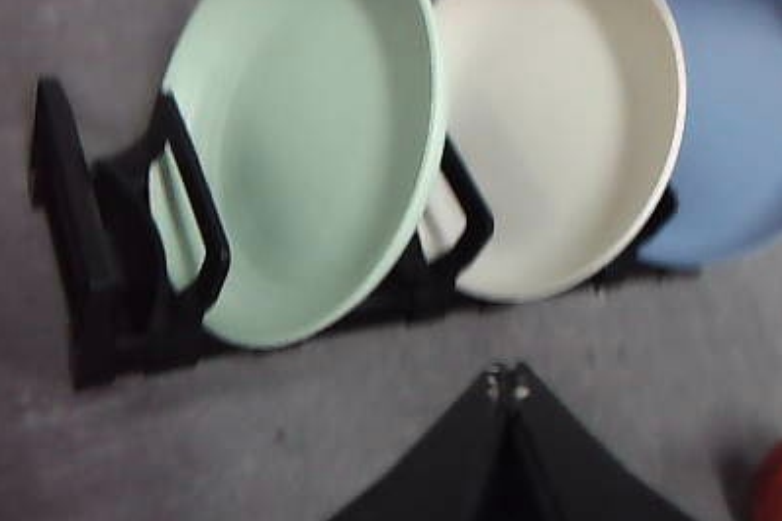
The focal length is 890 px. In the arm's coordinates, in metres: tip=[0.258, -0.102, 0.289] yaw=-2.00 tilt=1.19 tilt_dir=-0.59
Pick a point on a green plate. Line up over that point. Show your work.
Green plate: pixel (304, 128)
Going straight down, the gripper lands: below the picture
Gap right in the picture ≈ -0.030 m
Gap up in the picture ≈ 0.255 m
Picture right, in the arm's axes = (cos(yaw), sin(yaw)) = (cos(-2.00), sin(-2.00)) = (-0.416, -0.909)
Picture up, in the arm's axes = (-sin(yaw), cos(yaw)) = (0.909, -0.416)
Move = gap right * picture right + gap up * picture up = -0.030 * (-0.416, -0.909) + 0.255 * (0.909, -0.416) = (0.244, -0.079) m
Goal = tip + move = (0.258, -0.102) + (0.244, -0.079) = (0.502, -0.181) m
Distance to move = sqrt(0.244^2 + (-0.079)^2) = 0.256 m
Lined up before the move (within 0.02 m)? 0.256 >= 0.02, so no
